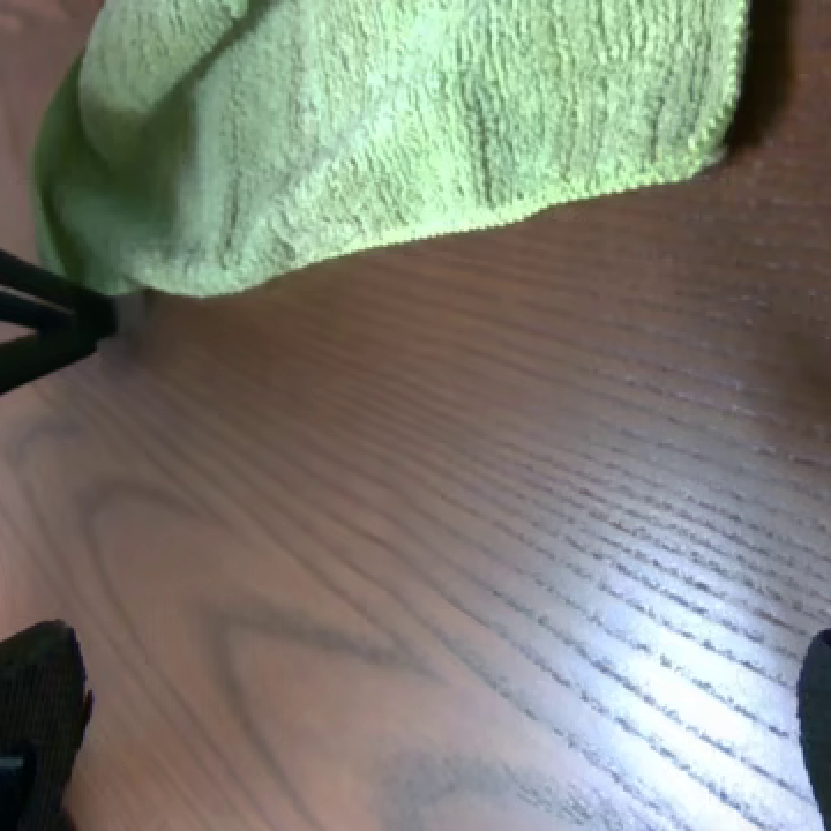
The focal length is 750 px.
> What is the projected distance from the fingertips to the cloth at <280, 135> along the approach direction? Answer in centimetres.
17.3
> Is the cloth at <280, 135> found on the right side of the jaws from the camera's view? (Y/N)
N
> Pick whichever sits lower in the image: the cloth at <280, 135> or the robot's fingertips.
the robot's fingertips
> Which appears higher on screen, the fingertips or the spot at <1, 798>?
the fingertips
